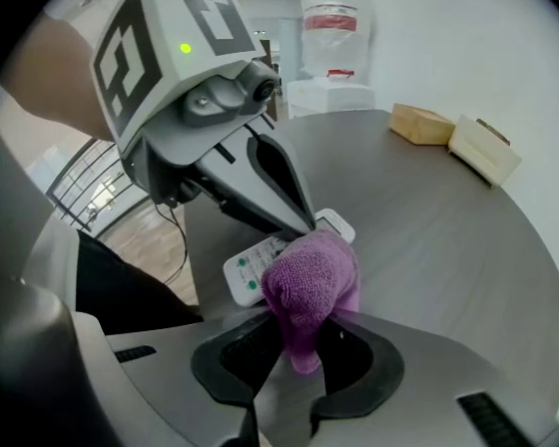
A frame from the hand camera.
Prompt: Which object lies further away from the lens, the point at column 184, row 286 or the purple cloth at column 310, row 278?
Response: The point at column 184, row 286.

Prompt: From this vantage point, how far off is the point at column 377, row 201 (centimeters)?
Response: 19 cm.

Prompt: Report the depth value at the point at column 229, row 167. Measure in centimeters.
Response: 8 cm.

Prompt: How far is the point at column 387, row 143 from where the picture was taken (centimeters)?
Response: 29 cm.

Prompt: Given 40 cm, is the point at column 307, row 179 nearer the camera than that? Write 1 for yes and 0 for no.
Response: 1

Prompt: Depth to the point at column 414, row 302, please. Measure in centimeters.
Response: 10 cm.

